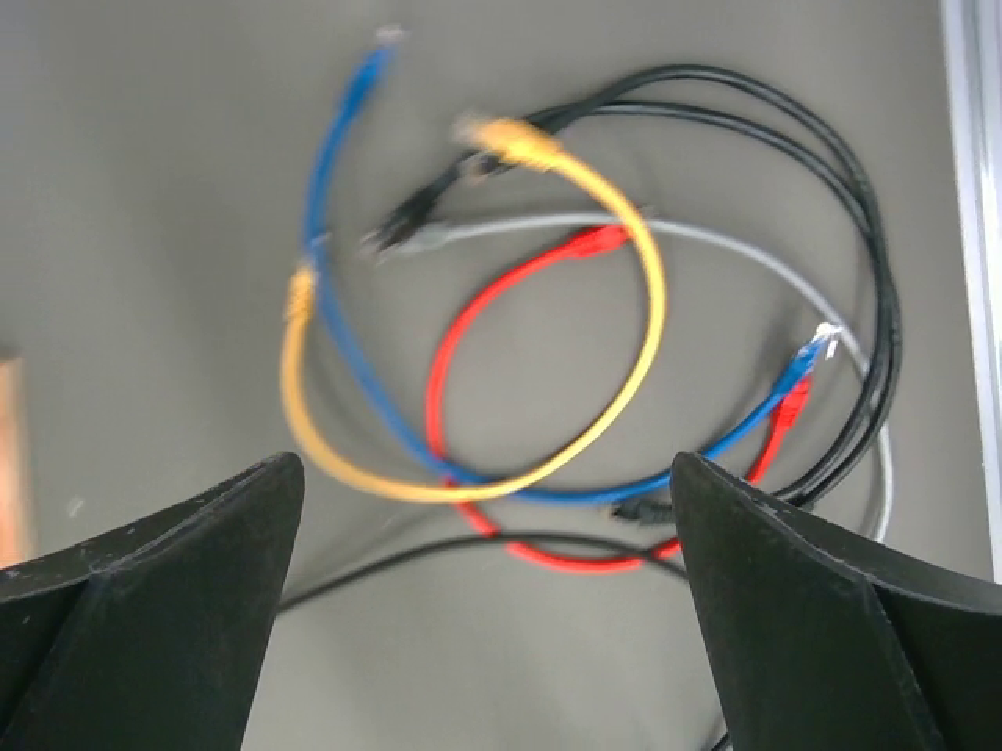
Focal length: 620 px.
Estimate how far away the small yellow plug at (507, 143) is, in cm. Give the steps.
Real span ≈ 1.9 cm
Endpoints: (501, 158), (517, 120)
Span in pixels = √((517 − 501)² + (158 − 120)²) = 41 px
Distance = focal length × real span ÷ span in pixels = 620 × 1.9 ÷ 41 = 28.7 cm
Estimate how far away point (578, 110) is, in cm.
30.1
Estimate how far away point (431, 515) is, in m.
0.36
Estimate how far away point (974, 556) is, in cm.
37.9
